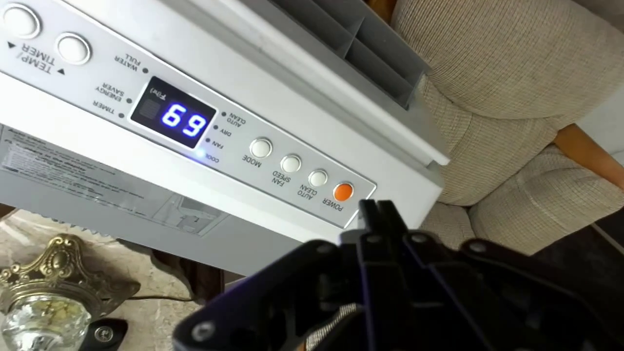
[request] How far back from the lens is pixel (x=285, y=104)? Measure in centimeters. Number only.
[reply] 23.6
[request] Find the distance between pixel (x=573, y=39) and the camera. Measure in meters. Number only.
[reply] 0.613
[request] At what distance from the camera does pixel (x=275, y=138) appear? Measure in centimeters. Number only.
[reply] 24.7
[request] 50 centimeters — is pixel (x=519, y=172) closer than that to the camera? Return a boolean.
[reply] false
